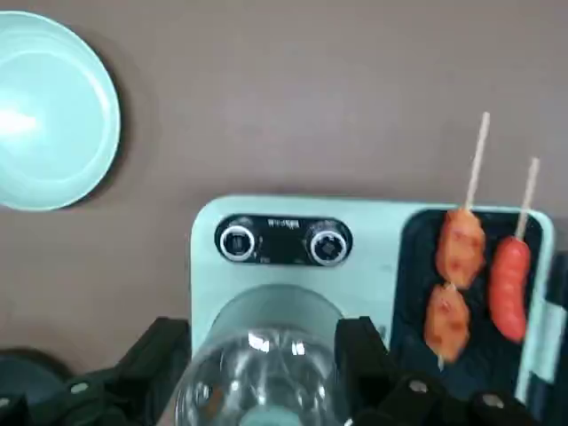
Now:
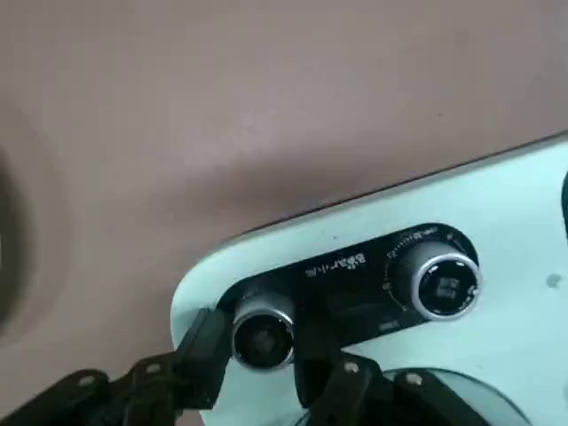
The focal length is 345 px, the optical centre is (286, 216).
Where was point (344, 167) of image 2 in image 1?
[311, 178]
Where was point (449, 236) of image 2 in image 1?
[342, 228]
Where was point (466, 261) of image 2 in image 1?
[340, 239]
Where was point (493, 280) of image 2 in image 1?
[355, 256]
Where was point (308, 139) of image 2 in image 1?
[297, 157]
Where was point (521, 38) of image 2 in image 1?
[426, 145]
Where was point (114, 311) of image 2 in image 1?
[158, 211]
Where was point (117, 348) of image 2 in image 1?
[152, 232]
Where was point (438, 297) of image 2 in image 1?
[323, 251]
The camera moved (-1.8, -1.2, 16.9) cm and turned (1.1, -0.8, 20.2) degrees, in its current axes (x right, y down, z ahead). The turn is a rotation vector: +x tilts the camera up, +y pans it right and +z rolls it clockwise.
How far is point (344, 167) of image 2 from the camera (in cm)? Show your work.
Match in image 1: (311, 178)
Lens distortion: small
Corrected for the turn = (311, 178) rotated by (-1.1, 0.8, -20.2) degrees = (302, 177)
Shift in x = 302 − 344 = -42 px
Pixels from centre = 302 − 286 = 16 px
Depth = (focal length × move right − pixels from centre × move ahead) / shift = (345 × (-1.8) − 16 × 16.9) / (-42) = (-621 − 270.4) / (-42) = -891.4 / (-42) = 21.2 cm
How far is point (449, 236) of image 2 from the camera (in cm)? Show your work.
Match in image 1: (342, 228)
Lens distortion: small
Corrected for the turn = (342, 228) rotated by (-1.1, 0.8, -20.2) degrees = (349, 214)
Shift in x = 349 − 449 = -100 px
Pixels from centre = 349 − 286 = 63 px
Depth = (focal length × move right − pixels from centre × move ahead) / shift = (345 × (-1.8) − 63 × 16.9) / (-100) = (-621 − 1064.7) / (-100) = -1685.7 / (-100) = 16.9 cm
